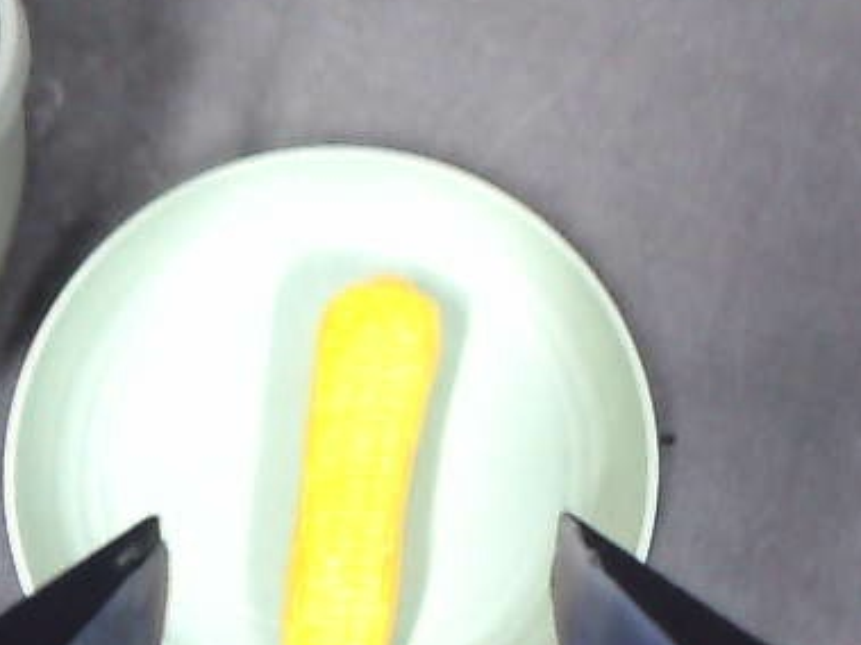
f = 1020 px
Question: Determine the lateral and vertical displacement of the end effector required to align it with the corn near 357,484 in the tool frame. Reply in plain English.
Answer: The sideways and vertical offset from the gripper's axis to the corn near 357,484 is 0.1 centimetres left and 7.4 centimetres down.

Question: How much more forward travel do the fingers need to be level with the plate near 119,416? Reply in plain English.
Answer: Measured along the approach axis, the fingertips are short of the plate near 119,416 by 19.3 centimetres.

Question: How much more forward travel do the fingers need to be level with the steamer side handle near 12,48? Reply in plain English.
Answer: Measured along the approach axis, the fingertips are short of the steamer side handle near 12,48 by 13.9 centimetres.

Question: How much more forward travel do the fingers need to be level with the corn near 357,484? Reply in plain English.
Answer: Measured along the approach axis, the fingertips are short of the corn near 357,484 by 14.8 centimetres.

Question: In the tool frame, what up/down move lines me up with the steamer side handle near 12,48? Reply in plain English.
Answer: The TCP, moving up or down in the end effector's frame to center on the steamer side handle near 12,48, needs to go 5.0 centimetres up.

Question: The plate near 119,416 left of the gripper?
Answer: yes

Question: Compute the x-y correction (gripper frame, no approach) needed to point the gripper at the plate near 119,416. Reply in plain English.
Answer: In the tool frame, pointing the fingers straight at the plate near 119,416 calls for a shift of 8.0 centimetres left and 7.3 centimetres down.

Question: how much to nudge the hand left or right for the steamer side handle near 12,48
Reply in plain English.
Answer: Seen from the wrist camera, the steamer side handle near 12,48 is offset from the fingertips by 8.3 centimetres left.

